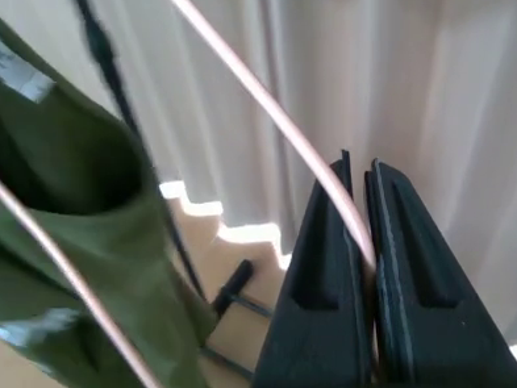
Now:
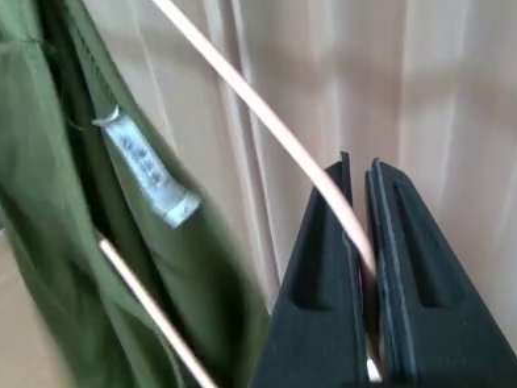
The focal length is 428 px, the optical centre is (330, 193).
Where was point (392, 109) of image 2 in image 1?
[434, 20]
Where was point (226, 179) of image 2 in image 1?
[242, 94]
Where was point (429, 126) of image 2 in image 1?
[474, 43]
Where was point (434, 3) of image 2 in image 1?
out of view
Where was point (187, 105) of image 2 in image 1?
[200, 6]
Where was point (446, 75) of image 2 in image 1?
out of view
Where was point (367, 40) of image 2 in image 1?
out of view
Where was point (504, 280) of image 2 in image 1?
out of view
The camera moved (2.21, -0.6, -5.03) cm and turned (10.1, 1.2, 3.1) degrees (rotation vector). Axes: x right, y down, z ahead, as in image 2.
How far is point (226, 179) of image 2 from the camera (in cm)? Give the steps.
In image 1: (242, 94)
Lens distortion: small
Without the rotation = (242, 94) rotated by (-10.1, -1.2, -3.1) degrees = (232, 176)
Shift in x = 232 - 226 = 6 px, too small to triangulate
Estimated depth ≈ 88.3 cm
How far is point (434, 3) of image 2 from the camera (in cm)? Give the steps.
In image 1: out of view, so can't triangulate
Estimated depth ≈ 52.8 cm
